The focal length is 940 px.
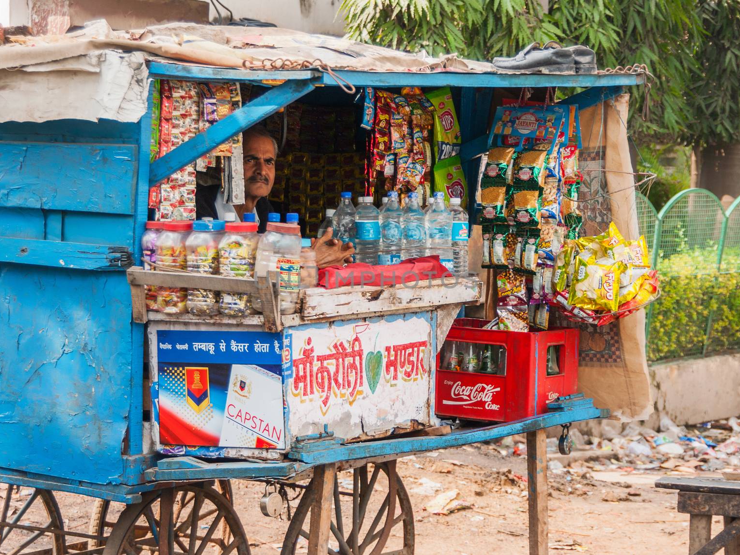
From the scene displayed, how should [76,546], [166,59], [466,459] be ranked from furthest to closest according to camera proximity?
1. [466,459]
2. [76,546]
3. [166,59]

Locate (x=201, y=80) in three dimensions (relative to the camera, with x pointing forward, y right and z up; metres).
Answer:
(3.14, -0.56, 0.66)

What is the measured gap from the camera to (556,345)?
175 inches

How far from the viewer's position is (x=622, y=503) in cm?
668

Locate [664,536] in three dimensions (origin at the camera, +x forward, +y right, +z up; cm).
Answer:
(614, 192, -169)

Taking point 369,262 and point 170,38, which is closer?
point 170,38

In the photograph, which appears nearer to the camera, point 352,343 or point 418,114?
point 352,343

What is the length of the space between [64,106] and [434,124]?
2.09 metres

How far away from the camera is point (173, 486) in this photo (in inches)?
134

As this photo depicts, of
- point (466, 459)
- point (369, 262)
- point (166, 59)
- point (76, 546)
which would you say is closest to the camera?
point (166, 59)

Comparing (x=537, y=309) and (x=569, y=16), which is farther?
(x=569, y=16)

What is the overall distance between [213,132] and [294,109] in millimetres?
2061

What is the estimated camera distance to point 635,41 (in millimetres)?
8617

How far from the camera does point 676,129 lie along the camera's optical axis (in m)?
8.84

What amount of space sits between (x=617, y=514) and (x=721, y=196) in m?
6.57

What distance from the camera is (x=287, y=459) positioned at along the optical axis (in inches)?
125

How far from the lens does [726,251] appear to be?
8982 mm

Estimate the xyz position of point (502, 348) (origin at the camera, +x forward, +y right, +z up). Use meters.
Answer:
(4.25, 0.60, -0.32)

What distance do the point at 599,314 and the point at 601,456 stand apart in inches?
145

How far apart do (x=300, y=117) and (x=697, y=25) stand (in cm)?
560

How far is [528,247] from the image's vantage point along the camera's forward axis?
4356 mm

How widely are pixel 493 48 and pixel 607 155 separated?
140 inches

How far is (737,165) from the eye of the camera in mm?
11669
